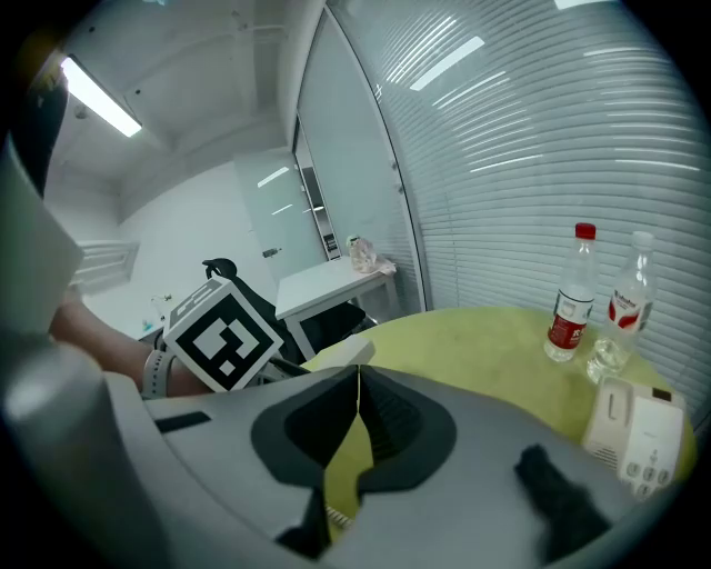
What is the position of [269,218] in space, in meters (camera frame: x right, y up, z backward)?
(-1.236, 0.909, -2.094)

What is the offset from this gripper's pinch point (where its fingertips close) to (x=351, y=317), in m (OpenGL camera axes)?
(-0.036, -0.164, -0.961)

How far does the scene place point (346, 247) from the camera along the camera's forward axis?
4.679 ft

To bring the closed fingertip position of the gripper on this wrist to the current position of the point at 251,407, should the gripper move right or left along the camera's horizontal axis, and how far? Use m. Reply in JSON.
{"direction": "left", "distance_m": 0.032}

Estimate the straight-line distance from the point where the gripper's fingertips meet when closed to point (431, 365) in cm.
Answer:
25.6

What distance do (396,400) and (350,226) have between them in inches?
47.06

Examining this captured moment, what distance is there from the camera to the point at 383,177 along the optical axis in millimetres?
646

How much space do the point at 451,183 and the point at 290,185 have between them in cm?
235.8

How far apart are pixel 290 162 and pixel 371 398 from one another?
2838 mm

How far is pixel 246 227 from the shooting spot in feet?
6.577

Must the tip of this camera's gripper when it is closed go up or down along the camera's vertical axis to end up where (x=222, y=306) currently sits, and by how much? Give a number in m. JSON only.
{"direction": "up", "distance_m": 0.037}

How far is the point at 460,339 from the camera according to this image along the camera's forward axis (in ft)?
1.045

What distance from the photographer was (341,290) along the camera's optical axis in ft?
2.399

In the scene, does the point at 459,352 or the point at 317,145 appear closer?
the point at 459,352

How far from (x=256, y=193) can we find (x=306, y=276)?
69.98 inches

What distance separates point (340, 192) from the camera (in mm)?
1088

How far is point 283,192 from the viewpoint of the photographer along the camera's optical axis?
209.0 cm

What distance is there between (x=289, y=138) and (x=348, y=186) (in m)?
1.880

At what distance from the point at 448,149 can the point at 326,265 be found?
111.5 centimetres

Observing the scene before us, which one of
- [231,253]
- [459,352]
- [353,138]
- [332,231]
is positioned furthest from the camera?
[231,253]

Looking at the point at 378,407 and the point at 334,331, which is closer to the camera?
the point at 378,407

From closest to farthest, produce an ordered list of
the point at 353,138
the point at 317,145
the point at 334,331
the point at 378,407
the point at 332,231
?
the point at 378,407 → the point at 353,138 → the point at 334,331 → the point at 317,145 → the point at 332,231

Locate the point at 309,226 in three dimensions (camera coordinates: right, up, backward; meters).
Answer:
(-0.709, 0.835, -2.314)

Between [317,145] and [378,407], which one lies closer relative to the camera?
[378,407]

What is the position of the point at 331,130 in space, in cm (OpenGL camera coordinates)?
(-16.8, 96.6, -83.6)

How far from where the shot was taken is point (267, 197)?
79.72 inches

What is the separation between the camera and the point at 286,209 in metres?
2.148
